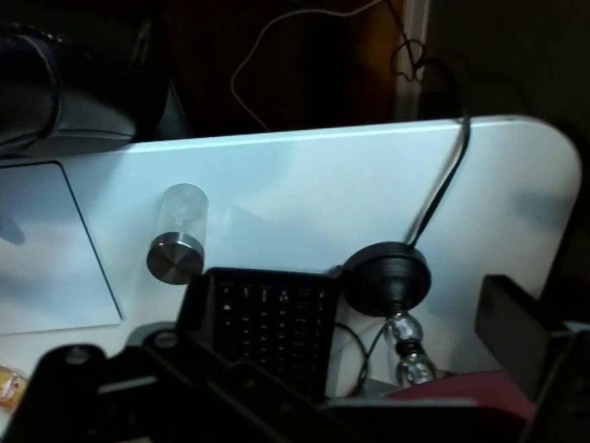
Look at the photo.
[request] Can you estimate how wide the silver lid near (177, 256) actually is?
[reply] Approximately 4.4 cm.
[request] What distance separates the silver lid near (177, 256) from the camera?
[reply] Depth: 37.6 cm.
